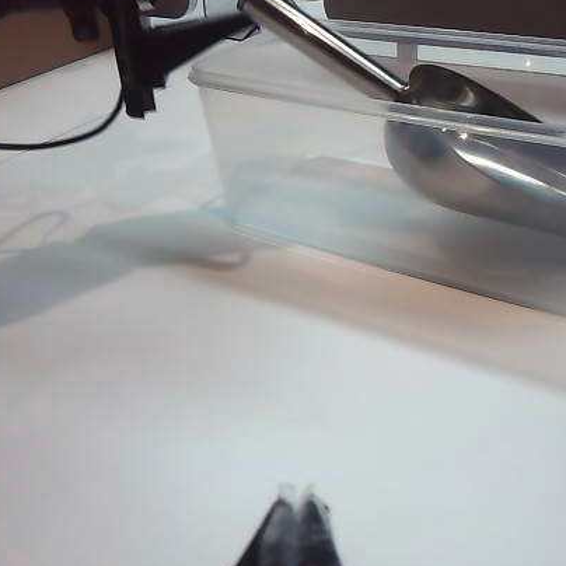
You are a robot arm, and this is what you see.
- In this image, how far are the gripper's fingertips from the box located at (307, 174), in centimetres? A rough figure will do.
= 29
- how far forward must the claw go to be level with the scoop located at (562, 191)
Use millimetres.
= 223
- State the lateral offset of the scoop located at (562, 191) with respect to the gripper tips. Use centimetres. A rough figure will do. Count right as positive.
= 12
